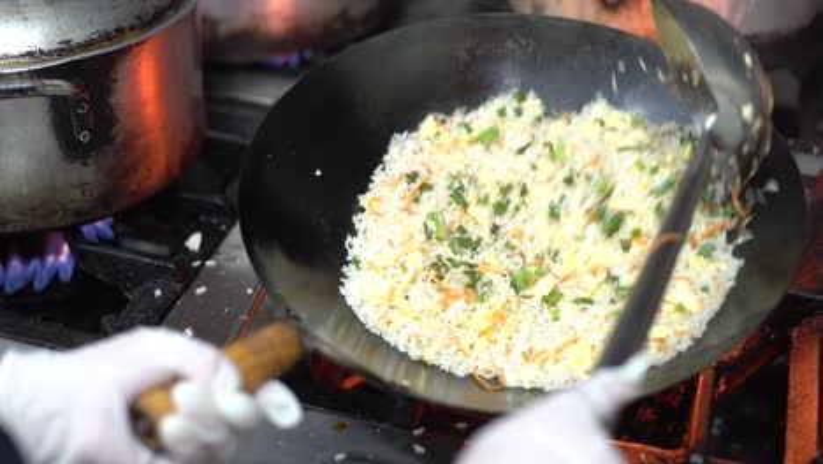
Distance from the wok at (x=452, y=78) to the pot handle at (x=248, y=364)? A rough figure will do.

roughly 44 cm

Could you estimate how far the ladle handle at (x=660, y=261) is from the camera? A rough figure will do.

roughly 87 cm

